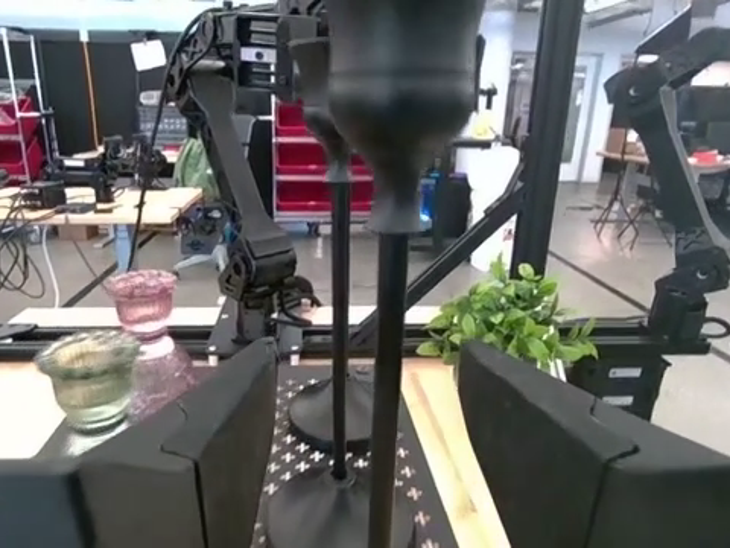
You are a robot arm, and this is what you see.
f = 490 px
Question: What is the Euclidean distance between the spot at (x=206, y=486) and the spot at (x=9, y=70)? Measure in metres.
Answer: 5.090 metres

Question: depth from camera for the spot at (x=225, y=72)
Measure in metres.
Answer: 0.642 metres

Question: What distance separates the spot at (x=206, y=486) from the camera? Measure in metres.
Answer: 0.059 metres

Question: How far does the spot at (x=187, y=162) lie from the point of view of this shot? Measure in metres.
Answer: 3.106 metres

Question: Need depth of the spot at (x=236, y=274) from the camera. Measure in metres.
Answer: 0.625 metres

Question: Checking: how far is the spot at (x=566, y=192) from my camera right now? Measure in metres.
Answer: 4.964 metres

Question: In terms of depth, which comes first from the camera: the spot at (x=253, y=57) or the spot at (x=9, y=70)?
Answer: the spot at (x=253, y=57)

